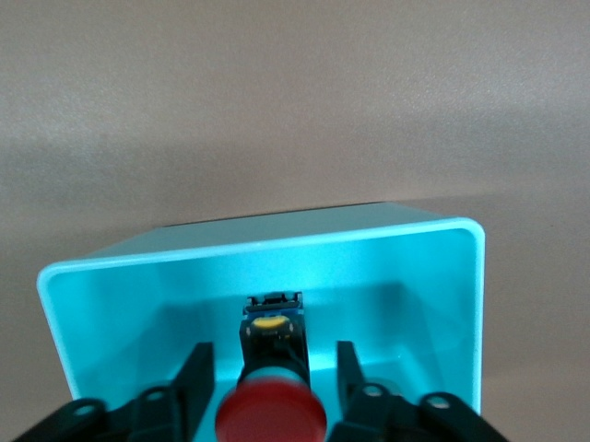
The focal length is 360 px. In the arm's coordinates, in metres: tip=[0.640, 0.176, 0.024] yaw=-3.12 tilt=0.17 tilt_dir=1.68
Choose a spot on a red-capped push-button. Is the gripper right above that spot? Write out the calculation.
Red-capped push-button: pixel (271, 405)
Going straight down, the gripper lands at: (277, 325)
Gap right in the image ≈ 0.001 m
Gap up in the image ≈ 0.018 m (measured in the arm's xy plane; from this camera angle, the point appears below the landing spot)
Image right, in the arm's axes = (cos(yaw), sin(yaw)) = (cos(-3.12), sin(-3.12)) = (-1.000, -0.022)
Image up, in the arm's axes = (-sin(yaw), cos(yaw)) = (0.022, -1.000)
Move = gap right × image right + gap up × image up = 0.001 × (-1.000, -0.022) + 0.018 × (0.022, -1.000) = (-0.001, -0.018) m
Target = tip + move = (0.640, 0.176) + (-0.001, -0.018) = (0.639, 0.158) m
Length of the move = √((-0.001)² + (-0.018)²) = 0.018 m
Lined up (within 0.02 m)? 0.018 < 0.02, so yes
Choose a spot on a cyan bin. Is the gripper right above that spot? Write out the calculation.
Cyan bin: pixel (442, 286)
Going straight down, the gripper lands at: (277, 325)
Gap right in the image ≈ 0.068 m
Gap up in the image ≈ 0.042 m
Image right, in the arm's axes = (cos(yaw), sin(yaw)) = (cos(-3.12), sin(-3.12)) = (-1.000, -0.022)
Image up, in the arm's axes = (-sin(yaw), cos(yaw)) = (0.022, -1.000)
Move = gap right × image right + gap up × image up = 0.068 × (-1.000, -0.022) + 0.042 × (0.022, -1.000) = (-0.067, -0.043) m
Target = tip + move = (0.640, 0.176) + (-0.067, -0.043) = (0.573, 0.133) m
Length of the move = √((-0.067)² + (-0.043)²) = 0.080 m
Lined up (within 0.02 m)? 0.080 ≥ 0.02, so no
